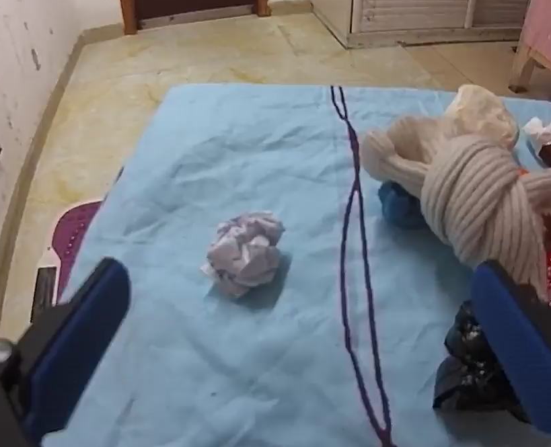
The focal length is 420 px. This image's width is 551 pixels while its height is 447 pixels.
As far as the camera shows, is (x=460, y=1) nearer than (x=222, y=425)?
No

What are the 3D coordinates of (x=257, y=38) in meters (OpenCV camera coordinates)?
(-0.107, -0.988, 2.077)

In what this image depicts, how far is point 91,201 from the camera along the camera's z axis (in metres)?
1.300

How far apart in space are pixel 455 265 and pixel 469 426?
0.284 feet

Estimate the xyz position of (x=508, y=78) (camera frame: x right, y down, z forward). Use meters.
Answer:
(1.199, -0.708, 1.790)

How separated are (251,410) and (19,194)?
54.85 inches

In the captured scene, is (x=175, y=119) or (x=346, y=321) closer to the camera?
(x=346, y=321)

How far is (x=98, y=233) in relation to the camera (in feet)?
0.709

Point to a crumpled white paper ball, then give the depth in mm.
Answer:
(245,255), 185 mm

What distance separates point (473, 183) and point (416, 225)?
0.063m

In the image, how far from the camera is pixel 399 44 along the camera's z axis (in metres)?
2.009

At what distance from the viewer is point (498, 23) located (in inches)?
81.11

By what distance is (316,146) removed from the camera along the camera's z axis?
0.265 m

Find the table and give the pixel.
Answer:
(268,388)

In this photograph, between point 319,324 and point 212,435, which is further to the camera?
point 319,324

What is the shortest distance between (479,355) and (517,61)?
198.5 centimetres

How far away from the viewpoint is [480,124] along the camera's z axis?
232 millimetres

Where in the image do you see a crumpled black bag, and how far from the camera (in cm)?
(469, 368), 13.7 cm

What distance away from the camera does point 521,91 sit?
1.692m

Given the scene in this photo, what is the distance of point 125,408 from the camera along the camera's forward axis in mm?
154
